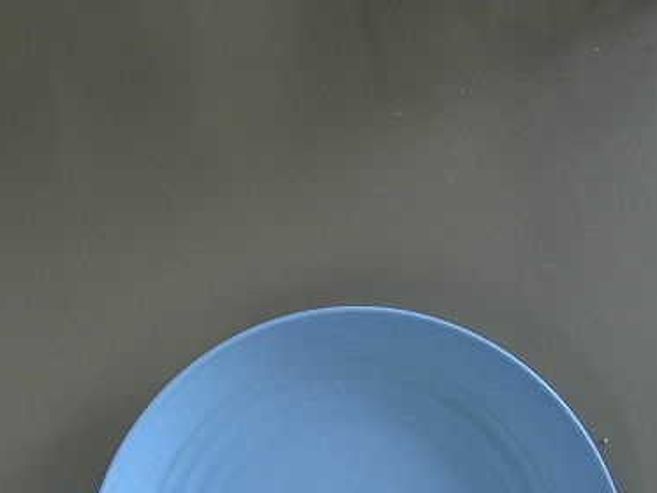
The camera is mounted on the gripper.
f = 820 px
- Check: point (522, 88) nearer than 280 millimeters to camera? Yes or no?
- no
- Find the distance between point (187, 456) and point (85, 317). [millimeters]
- 79 millimeters
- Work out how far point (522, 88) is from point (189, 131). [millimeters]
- 159 millimeters
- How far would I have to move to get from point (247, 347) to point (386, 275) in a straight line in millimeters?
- 77 millimeters
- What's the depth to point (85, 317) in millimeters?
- 367 millimeters
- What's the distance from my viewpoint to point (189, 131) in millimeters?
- 388 millimeters
